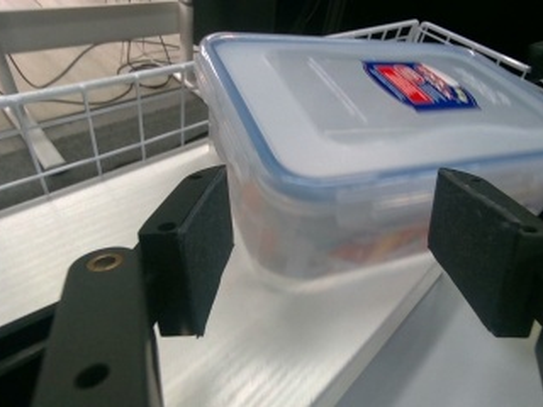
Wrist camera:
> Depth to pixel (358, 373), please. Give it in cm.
33.6 cm.
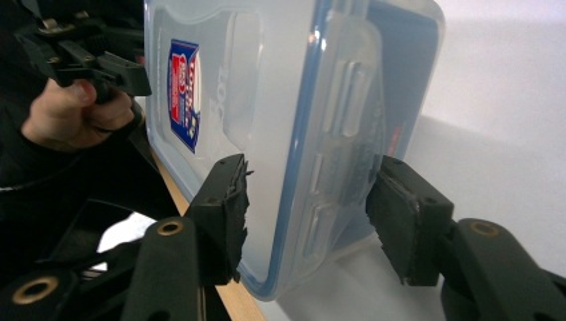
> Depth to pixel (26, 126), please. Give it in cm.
28.4 cm.
